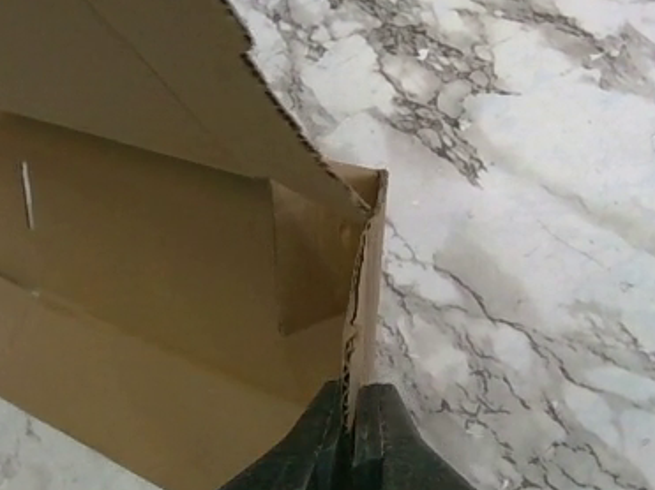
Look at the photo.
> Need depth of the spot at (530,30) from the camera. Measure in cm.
36.0 centimeters
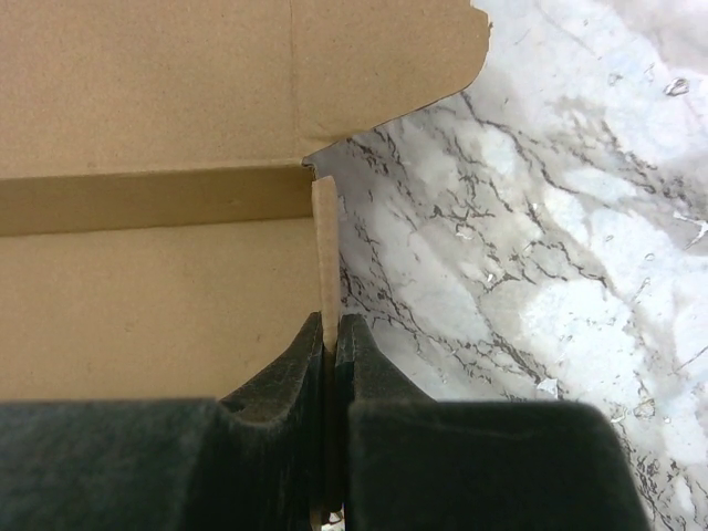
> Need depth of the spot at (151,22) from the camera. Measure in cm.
11.1 centimeters
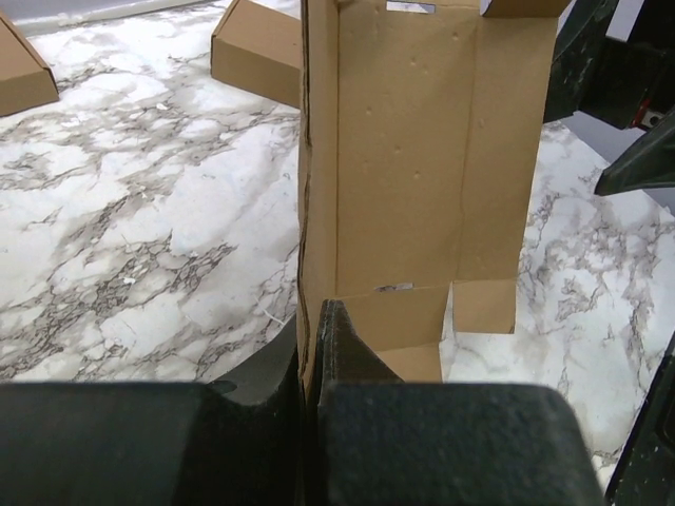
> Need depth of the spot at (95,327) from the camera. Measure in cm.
30.8 centimeters
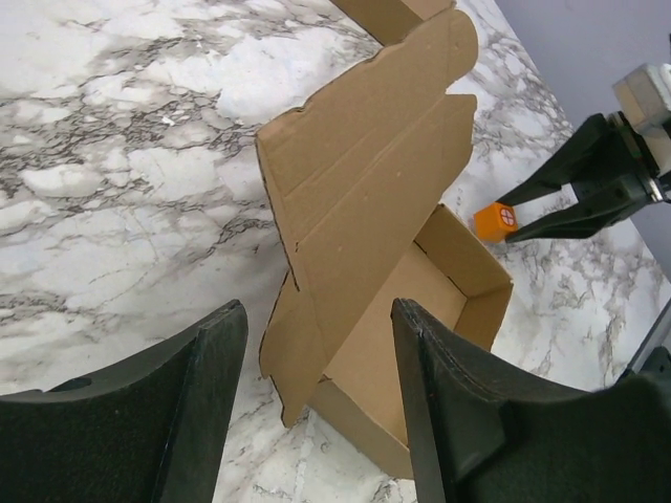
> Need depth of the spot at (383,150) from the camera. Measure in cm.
21.8 centimeters
